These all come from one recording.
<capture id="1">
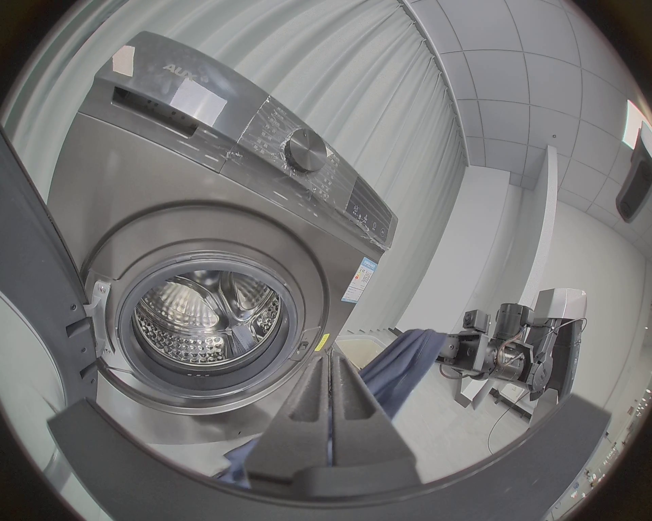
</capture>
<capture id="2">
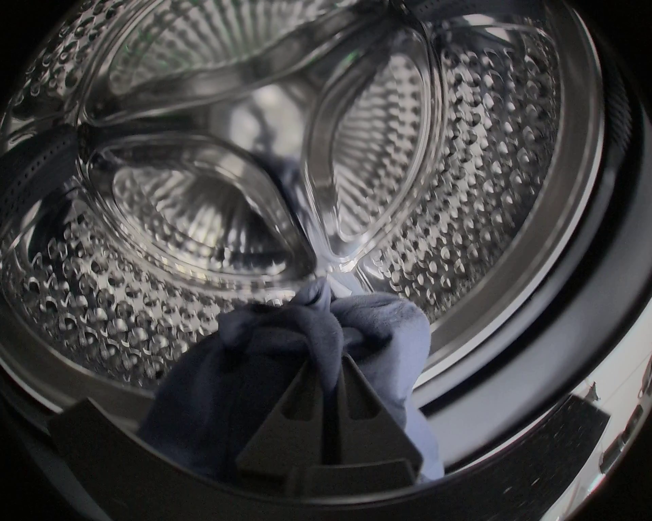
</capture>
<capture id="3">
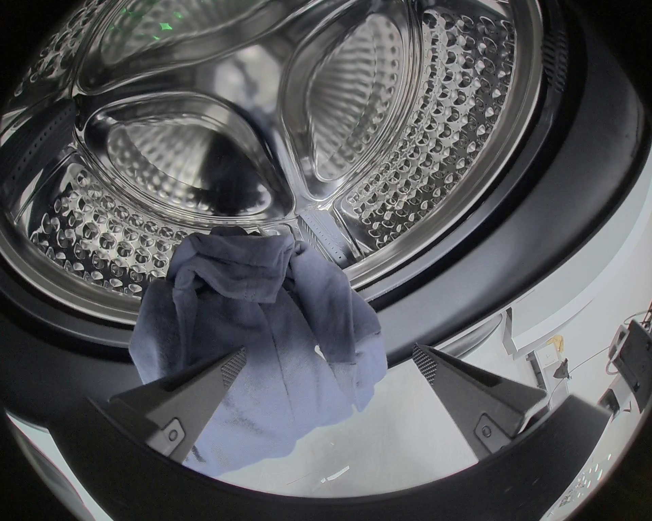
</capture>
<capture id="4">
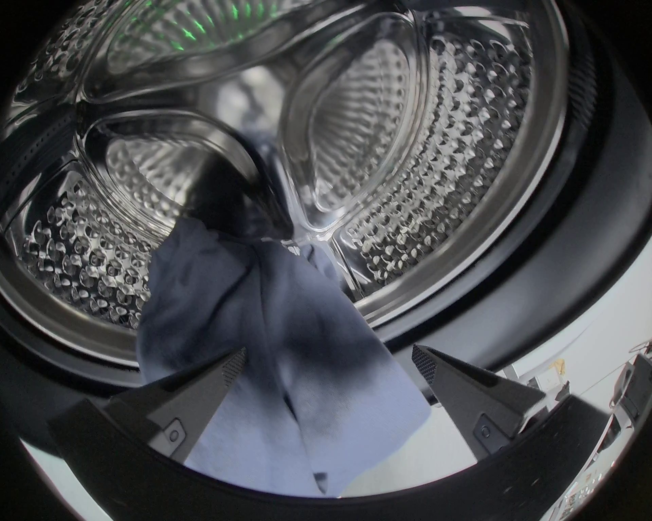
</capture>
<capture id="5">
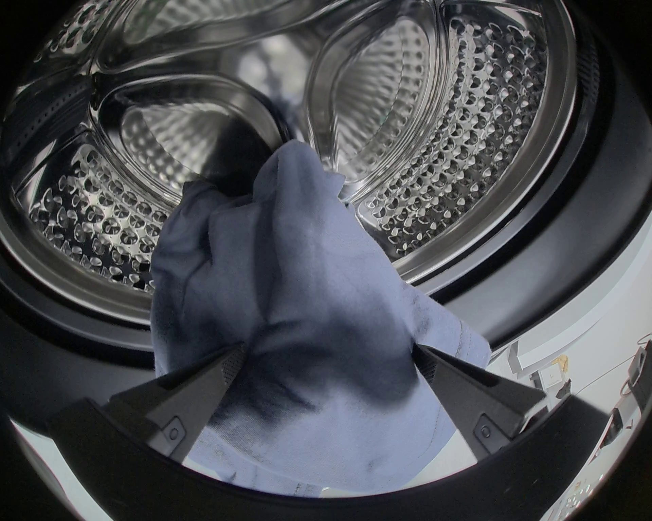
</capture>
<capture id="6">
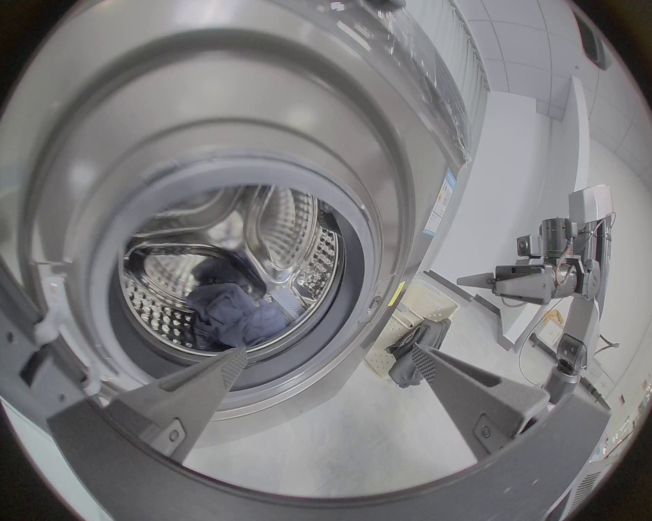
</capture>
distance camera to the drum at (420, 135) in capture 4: 21.7 cm.
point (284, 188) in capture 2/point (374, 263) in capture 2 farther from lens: Point (374, 263) in capture 2.
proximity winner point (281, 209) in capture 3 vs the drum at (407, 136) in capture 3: The drum at (407, 136) in capture 3.
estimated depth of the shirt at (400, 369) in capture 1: 19.5 cm.
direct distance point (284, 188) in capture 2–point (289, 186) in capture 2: 0.6 cm.
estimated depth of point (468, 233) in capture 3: 10.7 cm.
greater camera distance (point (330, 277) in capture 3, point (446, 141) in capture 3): Point (446, 141) in capture 3.
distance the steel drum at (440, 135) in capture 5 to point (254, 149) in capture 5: 27.5 cm.
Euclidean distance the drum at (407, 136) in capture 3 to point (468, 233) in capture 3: 22.1 cm.
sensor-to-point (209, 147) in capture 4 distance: 17.1 cm.
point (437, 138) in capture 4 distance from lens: 19.3 cm.
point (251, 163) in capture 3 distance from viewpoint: 23.7 cm.
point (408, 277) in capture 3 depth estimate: 14.0 cm.
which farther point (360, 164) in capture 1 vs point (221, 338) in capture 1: Point (360, 164) in capture 1.
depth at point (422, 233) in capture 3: 14.1 cm.
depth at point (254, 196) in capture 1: 20.4 cm.
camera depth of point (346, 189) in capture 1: 28.2 cm.
